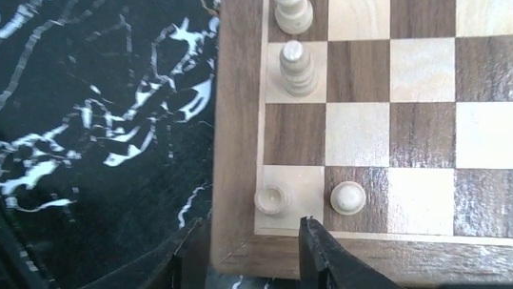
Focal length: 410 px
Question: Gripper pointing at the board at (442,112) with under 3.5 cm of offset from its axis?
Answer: No

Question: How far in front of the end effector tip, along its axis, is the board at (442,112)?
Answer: 2.5 in

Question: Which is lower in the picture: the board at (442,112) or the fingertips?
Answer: The fingertips

